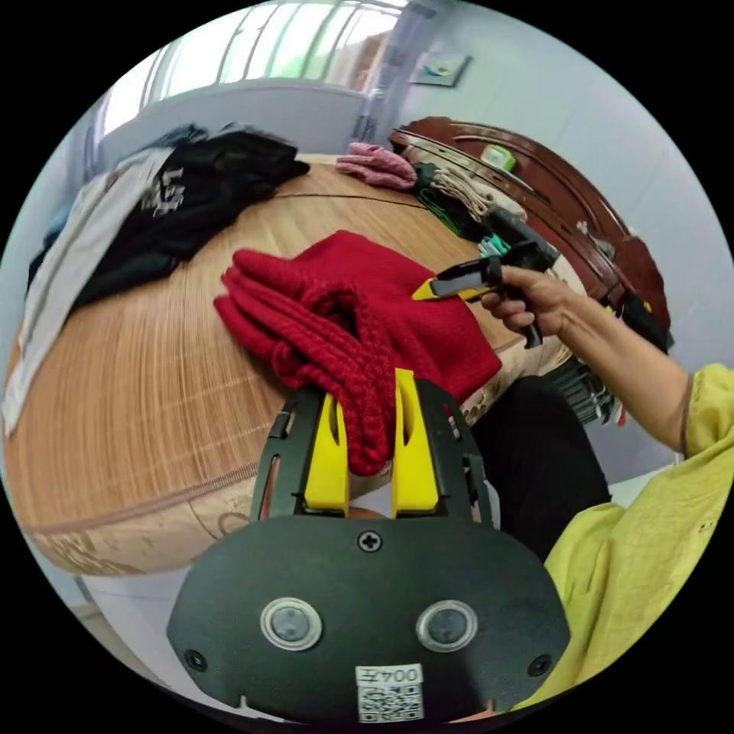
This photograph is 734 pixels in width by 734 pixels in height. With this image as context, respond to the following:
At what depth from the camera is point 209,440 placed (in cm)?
23.0

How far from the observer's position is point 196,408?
24.3 cm

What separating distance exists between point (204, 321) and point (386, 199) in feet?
3.249

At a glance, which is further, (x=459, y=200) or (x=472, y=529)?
(x=459, y=200)

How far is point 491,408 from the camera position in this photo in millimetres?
484

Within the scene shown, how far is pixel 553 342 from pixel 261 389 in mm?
935

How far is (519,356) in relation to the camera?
0.494 metres

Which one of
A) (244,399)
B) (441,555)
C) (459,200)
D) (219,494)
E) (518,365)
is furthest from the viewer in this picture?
(459,200)

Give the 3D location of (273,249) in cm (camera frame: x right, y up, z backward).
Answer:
(-23.7, 30.5, -44.4)

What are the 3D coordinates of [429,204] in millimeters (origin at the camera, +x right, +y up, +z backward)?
(322, 929, -935)

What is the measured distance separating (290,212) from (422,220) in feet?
1.901

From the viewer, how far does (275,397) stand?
0.941ft

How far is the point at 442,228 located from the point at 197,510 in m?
1.195

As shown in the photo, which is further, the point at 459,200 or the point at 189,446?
the point at 459,200

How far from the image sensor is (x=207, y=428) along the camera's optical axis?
23.7 cm

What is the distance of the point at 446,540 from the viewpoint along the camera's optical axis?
0.148 ft

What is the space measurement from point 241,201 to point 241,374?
64.9 centimetres

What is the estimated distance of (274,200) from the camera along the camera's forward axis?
1.930ft

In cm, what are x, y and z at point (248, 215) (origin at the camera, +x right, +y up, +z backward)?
(-38.6, 50.6, -50.6)

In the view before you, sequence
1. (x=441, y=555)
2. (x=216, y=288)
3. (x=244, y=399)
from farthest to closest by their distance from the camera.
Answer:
(x=216, y=288) → (x=244, y=399) → (x=441, y=555)

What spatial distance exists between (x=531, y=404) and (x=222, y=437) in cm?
59.4

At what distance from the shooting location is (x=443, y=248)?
698 mm
